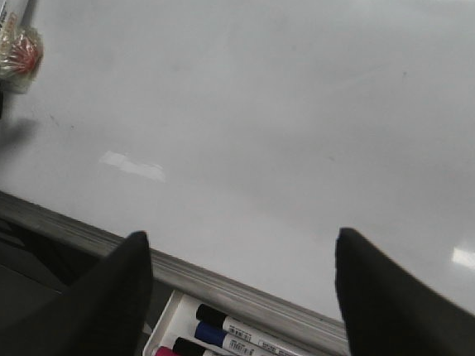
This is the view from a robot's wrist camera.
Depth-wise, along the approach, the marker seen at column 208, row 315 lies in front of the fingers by 228 millimeters.
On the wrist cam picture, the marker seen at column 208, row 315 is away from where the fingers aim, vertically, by 231 millimeters down.
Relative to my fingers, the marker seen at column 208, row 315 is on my left.
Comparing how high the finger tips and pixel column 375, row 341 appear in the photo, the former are higher.
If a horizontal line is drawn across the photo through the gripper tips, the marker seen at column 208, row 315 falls below it.
